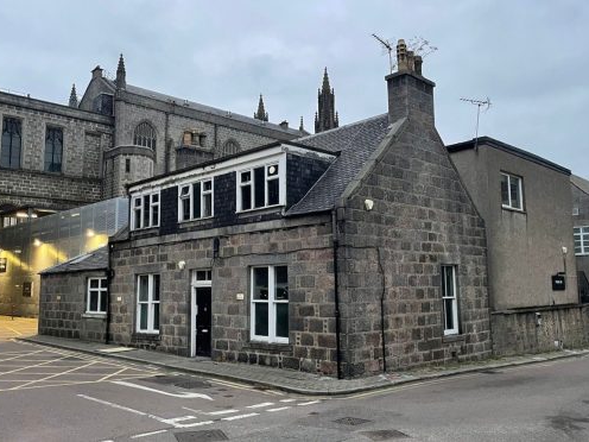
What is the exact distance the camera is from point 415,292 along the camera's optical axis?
52.4ft

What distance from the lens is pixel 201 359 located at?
17.6 metres

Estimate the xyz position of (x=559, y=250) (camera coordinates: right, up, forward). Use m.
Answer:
(11.55, -1.27, 23.97)

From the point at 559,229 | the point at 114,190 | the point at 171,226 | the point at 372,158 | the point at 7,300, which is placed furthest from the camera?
the point at 114,190

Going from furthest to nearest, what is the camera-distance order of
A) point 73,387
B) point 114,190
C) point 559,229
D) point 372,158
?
point 114,190 > point 559,229 > point 372,158 > point 73,387

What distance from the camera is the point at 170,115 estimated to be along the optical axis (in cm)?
5888

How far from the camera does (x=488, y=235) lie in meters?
19.8

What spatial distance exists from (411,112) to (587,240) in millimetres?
20948

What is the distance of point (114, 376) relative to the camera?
49.5ft

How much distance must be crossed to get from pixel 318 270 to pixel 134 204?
1019cm

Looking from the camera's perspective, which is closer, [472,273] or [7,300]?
[472,273]

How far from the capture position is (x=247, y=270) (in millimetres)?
16435

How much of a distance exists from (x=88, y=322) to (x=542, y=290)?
18586 mm

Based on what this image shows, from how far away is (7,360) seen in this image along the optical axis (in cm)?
1835

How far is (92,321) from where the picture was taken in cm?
2313

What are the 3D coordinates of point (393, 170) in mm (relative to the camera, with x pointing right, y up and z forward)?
(2852, 1450, 16001)

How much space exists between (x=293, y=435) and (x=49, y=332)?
2078 centimetres

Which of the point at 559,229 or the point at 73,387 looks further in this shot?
the point at 559,229

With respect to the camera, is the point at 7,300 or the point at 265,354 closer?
the point at 265,354

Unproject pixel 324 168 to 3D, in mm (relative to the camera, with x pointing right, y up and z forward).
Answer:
(929, 1613, 17071)

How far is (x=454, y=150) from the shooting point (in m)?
20.8

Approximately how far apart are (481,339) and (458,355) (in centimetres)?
155

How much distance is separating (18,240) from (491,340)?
113 feet
